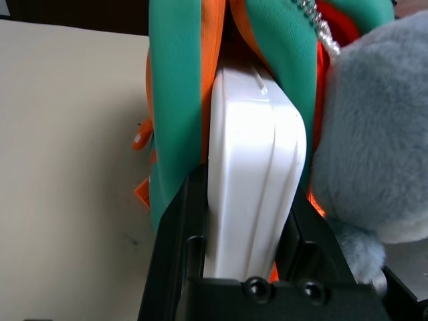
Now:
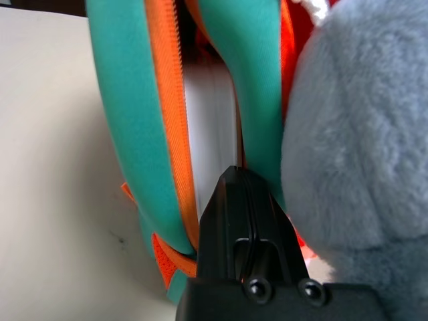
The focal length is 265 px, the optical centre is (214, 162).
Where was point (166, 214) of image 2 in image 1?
hidden
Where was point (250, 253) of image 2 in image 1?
moved
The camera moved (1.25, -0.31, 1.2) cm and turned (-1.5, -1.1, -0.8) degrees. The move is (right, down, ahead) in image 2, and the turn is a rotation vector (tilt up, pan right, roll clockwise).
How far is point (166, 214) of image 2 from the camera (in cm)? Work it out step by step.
Same point in image 1: hidden, so can't triangulate
Depth ≈ 11.0 cm
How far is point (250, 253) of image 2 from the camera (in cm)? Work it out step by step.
Same point in image 1: it moved, so can't triangulate
Depth ≈ 8.6 cm
